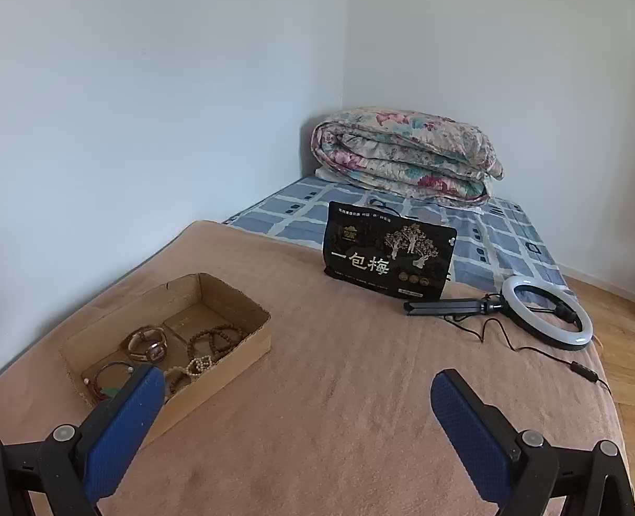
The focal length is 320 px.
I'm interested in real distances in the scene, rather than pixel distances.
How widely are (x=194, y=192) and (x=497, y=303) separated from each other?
715 mm

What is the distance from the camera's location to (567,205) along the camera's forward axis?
4.371 ft

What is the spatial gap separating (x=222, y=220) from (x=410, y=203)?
2.196 ft

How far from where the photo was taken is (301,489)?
26.6 centimetres

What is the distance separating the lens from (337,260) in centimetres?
60.4

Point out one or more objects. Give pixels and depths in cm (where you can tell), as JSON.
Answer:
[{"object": "black snack bag", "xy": [389, 252], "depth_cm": 56.4}, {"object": "ring light", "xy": [549, 310]}]

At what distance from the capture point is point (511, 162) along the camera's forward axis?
1.38m

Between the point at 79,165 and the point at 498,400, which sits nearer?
the point at 498,400

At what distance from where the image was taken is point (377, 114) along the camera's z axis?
111.6 centimetres

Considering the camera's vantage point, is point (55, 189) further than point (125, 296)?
No

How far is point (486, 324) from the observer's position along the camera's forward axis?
0.54 meters

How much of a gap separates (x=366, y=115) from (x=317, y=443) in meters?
1.11

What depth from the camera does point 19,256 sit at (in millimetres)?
333

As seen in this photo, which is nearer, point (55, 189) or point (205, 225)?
point (55, 189)

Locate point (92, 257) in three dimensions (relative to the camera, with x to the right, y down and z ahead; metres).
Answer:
(-0.407, -0.006, 0.482)

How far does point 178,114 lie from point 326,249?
427 millimetres

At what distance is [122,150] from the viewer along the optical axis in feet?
1.60

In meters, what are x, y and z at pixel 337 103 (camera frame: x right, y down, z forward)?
(0.111, -0.783, 1.499)
